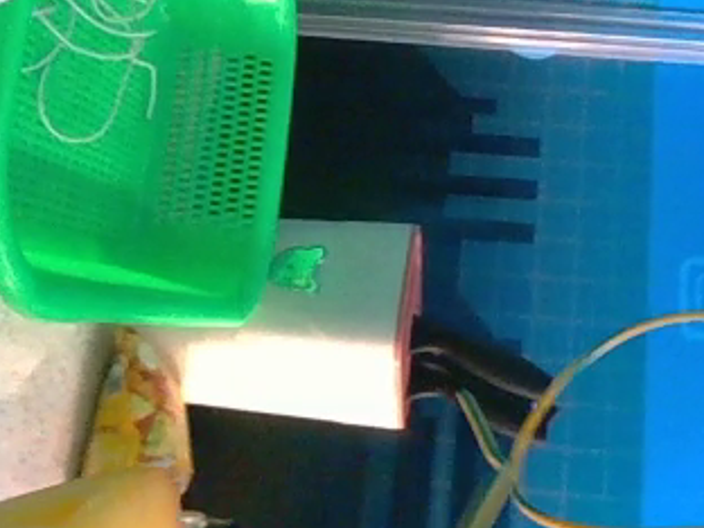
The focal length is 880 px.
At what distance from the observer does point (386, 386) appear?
2.146 feet

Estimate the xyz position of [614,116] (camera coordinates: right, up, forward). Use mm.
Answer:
(254, 143, 818)

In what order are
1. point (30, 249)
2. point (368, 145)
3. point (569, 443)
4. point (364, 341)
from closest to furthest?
point (30, 249) < point (364, 341) < point (569, 443) < point (368, 145)

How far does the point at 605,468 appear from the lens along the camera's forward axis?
29.42 inches

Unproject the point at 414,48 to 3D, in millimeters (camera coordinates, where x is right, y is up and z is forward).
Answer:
(62, 216, 867)

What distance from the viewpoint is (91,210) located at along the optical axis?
23.18 inches

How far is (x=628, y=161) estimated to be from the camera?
806 millimetres

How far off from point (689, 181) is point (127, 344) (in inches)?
20.13

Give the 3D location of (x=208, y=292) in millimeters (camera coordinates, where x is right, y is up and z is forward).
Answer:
(-94, -18, 615)

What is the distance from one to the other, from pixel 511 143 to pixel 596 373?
0.231 m

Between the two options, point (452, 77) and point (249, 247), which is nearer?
point (249, 247)

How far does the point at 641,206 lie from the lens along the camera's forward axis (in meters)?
0.794

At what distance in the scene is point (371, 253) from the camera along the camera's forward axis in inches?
25.94

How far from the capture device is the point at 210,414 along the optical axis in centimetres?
80.7

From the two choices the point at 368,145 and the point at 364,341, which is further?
the point at 368,145

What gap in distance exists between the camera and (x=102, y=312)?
401 mm

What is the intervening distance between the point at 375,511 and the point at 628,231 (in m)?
0.335

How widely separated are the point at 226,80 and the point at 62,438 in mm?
273

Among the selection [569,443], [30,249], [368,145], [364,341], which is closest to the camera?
[30,249]

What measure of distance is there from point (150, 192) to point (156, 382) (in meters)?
0.134

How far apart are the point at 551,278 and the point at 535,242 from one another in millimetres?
37

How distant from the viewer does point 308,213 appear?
33.26 inches

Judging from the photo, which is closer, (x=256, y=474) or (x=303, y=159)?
(x=256, y=474)
